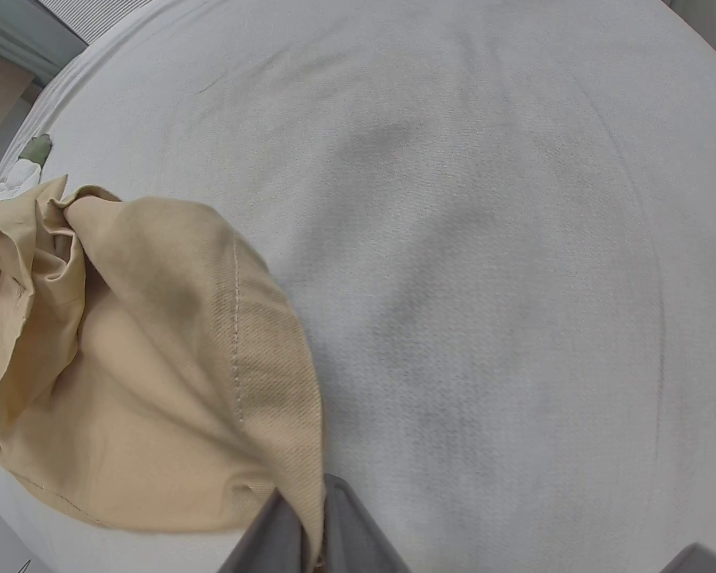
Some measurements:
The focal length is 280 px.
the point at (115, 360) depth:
104 mm
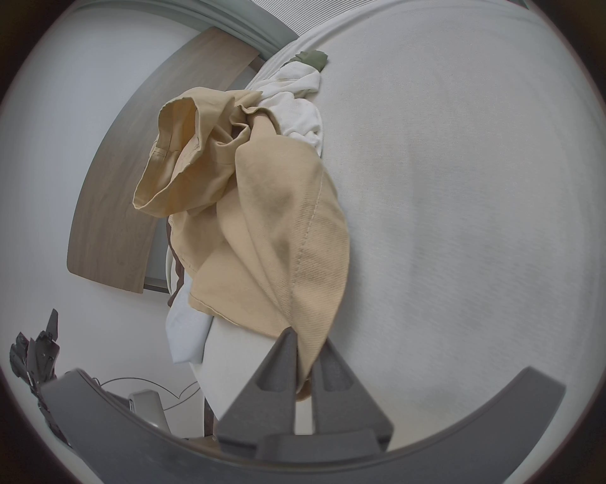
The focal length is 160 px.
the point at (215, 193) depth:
153 mm
